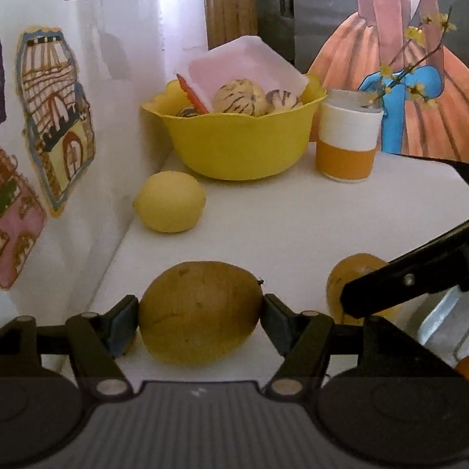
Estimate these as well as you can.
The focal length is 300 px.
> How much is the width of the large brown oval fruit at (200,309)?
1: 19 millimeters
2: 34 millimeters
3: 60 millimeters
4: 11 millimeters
3: 60 millimeters
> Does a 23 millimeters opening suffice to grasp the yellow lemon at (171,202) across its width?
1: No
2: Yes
1: No
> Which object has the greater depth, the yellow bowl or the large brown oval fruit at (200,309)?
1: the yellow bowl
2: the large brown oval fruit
1: the yellow bowl
